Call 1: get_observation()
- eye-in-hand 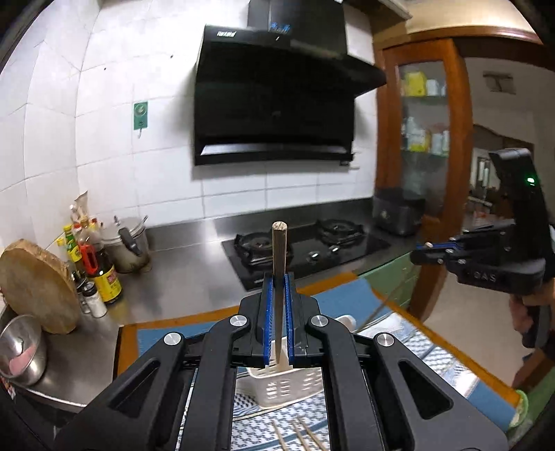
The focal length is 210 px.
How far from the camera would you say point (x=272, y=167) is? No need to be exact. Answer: 110 centimeters
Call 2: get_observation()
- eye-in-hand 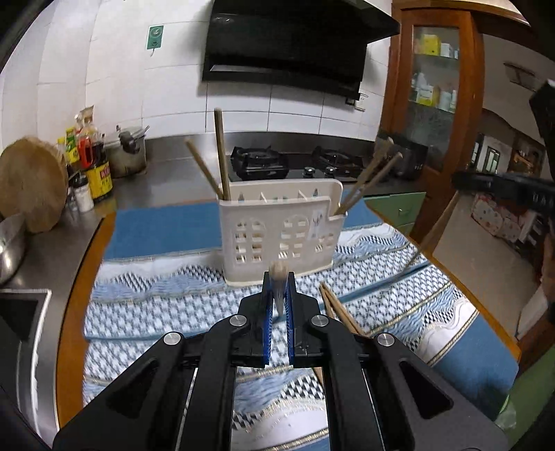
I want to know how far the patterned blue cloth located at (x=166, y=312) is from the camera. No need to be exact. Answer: 26 centimeters
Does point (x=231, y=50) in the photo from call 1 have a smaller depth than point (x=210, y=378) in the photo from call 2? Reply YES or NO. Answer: NO
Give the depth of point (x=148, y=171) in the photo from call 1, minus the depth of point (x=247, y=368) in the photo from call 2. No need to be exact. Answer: 62 centimeters
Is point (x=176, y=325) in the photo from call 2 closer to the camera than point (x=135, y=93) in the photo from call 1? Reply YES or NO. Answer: YES
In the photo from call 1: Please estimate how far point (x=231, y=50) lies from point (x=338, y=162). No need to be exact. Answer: 92 centimeters
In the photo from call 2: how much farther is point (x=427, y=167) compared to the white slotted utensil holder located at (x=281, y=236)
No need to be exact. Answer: 77 centimeters
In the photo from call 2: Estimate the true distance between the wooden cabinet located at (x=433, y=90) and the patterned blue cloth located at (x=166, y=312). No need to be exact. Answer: 165 centimeters
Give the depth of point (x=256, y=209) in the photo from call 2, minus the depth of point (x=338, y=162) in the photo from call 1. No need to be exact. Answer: -101 centimeters
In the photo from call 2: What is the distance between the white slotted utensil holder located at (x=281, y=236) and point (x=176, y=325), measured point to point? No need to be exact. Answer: 19 centimeters
